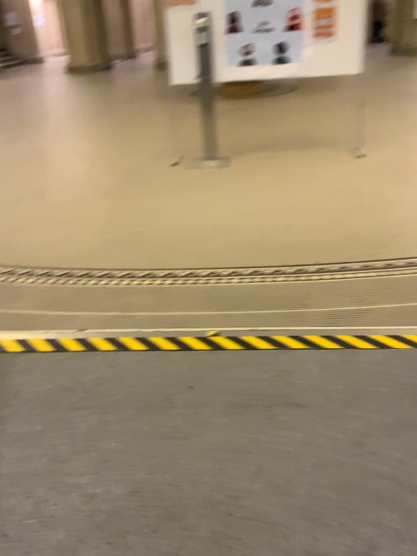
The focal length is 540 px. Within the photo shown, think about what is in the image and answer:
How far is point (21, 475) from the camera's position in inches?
70.3

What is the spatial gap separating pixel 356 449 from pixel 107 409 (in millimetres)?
908

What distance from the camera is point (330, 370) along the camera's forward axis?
2178mm

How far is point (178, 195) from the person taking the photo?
436 cm

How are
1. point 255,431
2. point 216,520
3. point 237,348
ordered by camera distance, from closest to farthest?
point 216,520, point 255,431, point 237,348

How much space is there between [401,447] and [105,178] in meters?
3.79

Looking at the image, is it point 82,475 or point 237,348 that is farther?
point 237,348

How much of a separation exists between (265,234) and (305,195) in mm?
858

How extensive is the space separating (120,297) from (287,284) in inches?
35.1

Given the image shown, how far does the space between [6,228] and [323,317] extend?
8.13 ft

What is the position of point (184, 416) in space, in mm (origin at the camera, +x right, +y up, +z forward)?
(-90, -506, 1990)

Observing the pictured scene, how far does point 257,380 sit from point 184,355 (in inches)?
14.3

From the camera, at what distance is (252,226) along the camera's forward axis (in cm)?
365

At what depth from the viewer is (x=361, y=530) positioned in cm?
151

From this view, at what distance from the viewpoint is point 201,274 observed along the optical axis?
3.04 metres

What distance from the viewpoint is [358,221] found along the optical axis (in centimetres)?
362

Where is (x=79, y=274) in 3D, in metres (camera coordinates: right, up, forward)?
(-0.75, 0.02, 3.13)

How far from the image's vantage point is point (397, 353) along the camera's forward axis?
225 cm

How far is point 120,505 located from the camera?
64.9 inches

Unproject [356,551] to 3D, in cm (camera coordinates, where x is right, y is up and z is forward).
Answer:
(39, -72, 146)

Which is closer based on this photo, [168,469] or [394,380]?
[168,469]

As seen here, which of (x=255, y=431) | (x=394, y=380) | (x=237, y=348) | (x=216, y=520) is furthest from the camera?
(x=237, y=348)

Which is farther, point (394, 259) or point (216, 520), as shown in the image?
point (394, 259)
